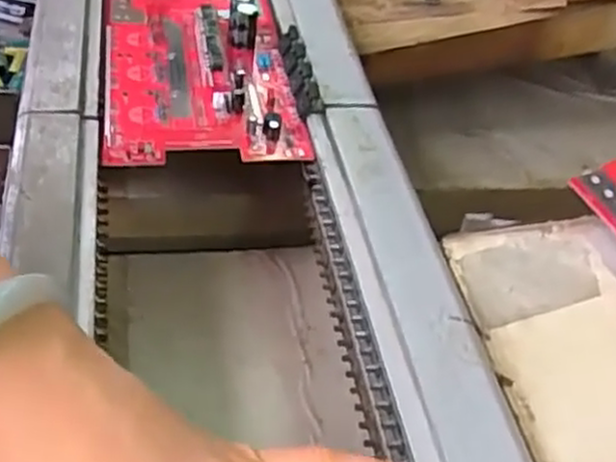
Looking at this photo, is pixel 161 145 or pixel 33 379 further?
pixel 161 145

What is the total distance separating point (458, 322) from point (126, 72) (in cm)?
27.6

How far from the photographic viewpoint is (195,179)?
569 millimetres

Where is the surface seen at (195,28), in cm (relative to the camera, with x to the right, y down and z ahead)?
(-8.4, -15.1, 53.8)

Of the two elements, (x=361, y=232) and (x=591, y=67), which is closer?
(x=361, y=232)

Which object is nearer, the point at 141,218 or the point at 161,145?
the point at 161,145

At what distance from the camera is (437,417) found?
342 mm

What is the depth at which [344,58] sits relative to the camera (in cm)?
51.1

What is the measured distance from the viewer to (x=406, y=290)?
0.388 m

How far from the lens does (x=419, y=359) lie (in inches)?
14.24

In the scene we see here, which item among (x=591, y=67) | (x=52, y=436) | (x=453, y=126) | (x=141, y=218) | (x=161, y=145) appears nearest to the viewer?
(x=52, y=436)

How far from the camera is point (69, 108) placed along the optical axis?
0.451 meters

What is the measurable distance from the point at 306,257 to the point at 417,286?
15.9cm

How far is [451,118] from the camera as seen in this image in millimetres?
663

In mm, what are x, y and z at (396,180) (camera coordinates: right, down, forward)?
(49, -30, 441)

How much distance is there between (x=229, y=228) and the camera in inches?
23.84

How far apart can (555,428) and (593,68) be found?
0.514 meters

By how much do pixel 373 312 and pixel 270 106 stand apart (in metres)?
0.171

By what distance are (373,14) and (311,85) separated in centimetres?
17.6

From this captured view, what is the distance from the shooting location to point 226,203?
0.589m

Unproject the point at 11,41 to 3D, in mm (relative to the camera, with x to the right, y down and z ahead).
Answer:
(-243, -154, 572)

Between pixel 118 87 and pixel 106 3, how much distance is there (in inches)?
4.34

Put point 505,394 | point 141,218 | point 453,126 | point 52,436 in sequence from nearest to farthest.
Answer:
point 52,436 → point 505,394 → point 141,218 → point 453,126
